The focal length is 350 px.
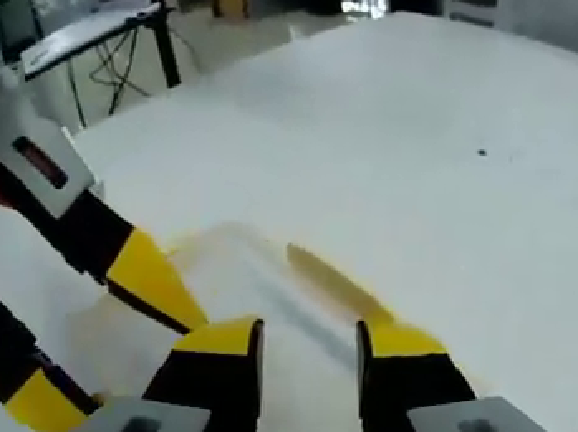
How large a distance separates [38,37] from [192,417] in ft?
20.198

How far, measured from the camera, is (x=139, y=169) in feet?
1.250

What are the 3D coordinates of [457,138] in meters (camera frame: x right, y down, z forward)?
(0.186, -0.082, 0.348)

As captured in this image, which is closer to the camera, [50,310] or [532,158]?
[50,310]

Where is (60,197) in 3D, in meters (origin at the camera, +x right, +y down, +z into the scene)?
(-0.077, -0.003, 0.100)

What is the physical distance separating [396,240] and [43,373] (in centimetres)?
23.8

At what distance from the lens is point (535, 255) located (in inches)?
8.68

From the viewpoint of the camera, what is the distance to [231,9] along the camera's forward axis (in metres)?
4.360

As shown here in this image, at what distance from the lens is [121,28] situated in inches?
18.91

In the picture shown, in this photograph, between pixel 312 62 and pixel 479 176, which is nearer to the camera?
pixel 479 176

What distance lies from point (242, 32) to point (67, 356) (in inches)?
172.60

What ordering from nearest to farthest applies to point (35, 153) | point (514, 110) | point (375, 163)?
point (35, 153) → point (375, 163) → point (514, 110)

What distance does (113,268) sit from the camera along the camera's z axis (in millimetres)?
103

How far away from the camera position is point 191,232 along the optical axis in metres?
0.293

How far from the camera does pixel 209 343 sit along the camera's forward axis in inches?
3.68

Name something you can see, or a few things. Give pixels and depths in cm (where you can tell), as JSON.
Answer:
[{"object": "container", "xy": [257, 270], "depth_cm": 25.6}, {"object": "yellow latch", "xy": [332, 282]}]

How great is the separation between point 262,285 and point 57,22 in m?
6.096

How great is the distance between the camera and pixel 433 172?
0.310 m
